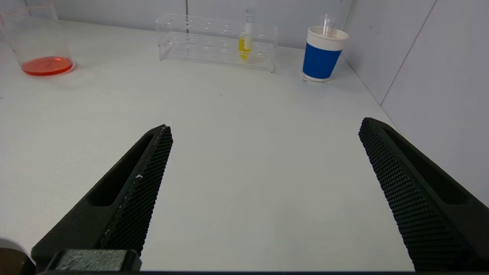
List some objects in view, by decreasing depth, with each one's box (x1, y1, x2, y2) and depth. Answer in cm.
- blue paper cup: [302, 26, 349, 82]; 46.5 cm
- clear beaker: [0, 1, 73, 76]; 36.8 cm

